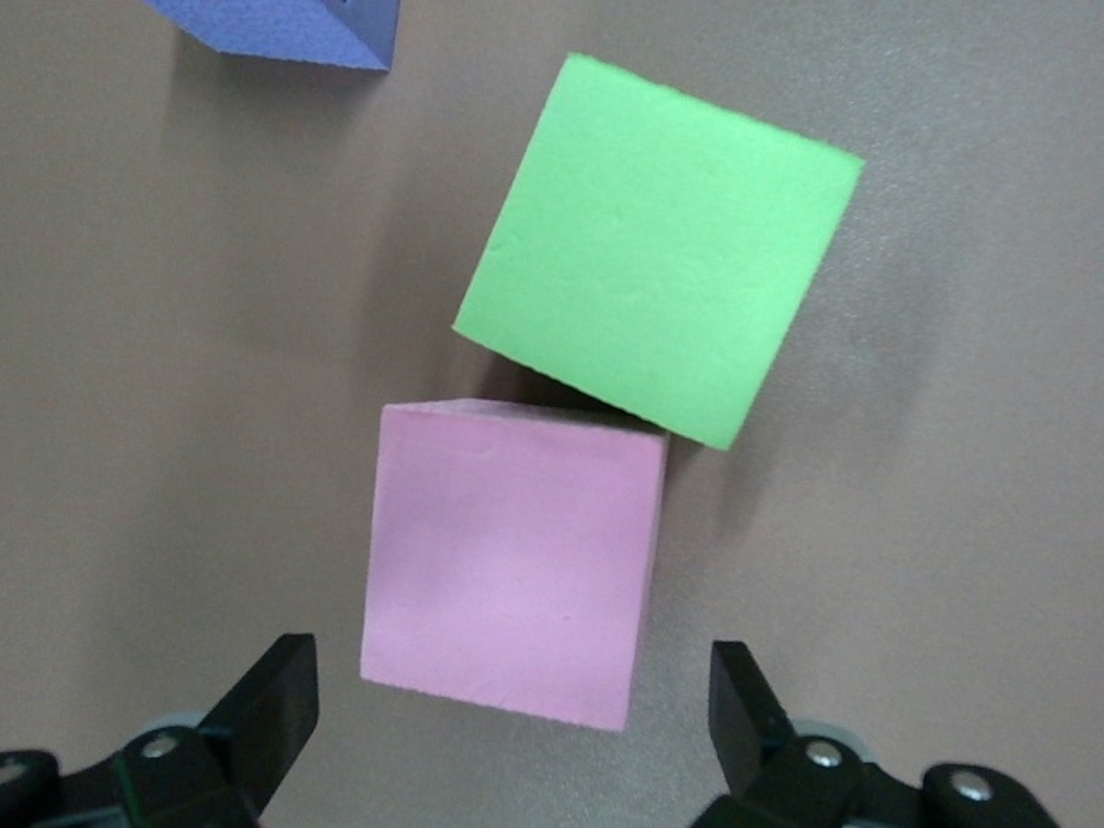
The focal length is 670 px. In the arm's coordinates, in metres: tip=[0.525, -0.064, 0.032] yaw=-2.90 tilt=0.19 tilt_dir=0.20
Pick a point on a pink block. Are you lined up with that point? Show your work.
Pink block: pixel (514, 561)
Spot straight below the gripper: (515, 674)
Offset right in the image ~ 0.005 m
Offset up in the image ~ 0.035 m
Image right, in the arm's axes = (cos(yaw), sin(yaw)) = (cos(-2.90), sin(-2.90)) = (-0.971, -0.239)
Image up, in the arm's axes = (-sin(yaw), cos(yaw)) = (0.239, -0.971)
Move = offset right * image right + offset up * image up = 0.005 * (-0.971, -0.239) + 0.035 * (0.239, -0.971) = (0.004, -0.035) m
Goal = tip + move = (0.525, -0.064) + (0.004, -0.035) = (0.529, -0.099) m
Length of the move = sqrt(0.004**2 + (-0.035)**2) = 0.035 m
Lined up (within 0.02 m)? 0.035 >= 0.02, so no
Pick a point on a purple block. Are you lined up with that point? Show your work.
Purple block: pixel (283, 26)
Spot straight below the gripper: (515, 674)
Offset right in the image ~ -0.064 m
Offset up in the image ~ 0.168 m
Image right, in the arm's axes = (cos(yaw), sin(yaw)) = (cos(-2.90), sin(-2.90)) = (-0.971, -0.239)
Image up, in the arm's axes = (-sin(yaw), cos(yaw)) = (0.239, -0.971)
Move = offset right * image right + offset up * image up = -0.064 * (-0.971, -0.239) + 0.168 * (0.239, -0.971) = (0.102, -0.148) m
Goal = tip + move = (0.525, -0.064) + (0.102, -0.148) = (0.627, -0.212) m
Length of the move = sqrt(0.102**2 + (-0.148)**2) = 0.180 m
Lined up (within 0.02 m)? 0.180 >= 0.02, so no
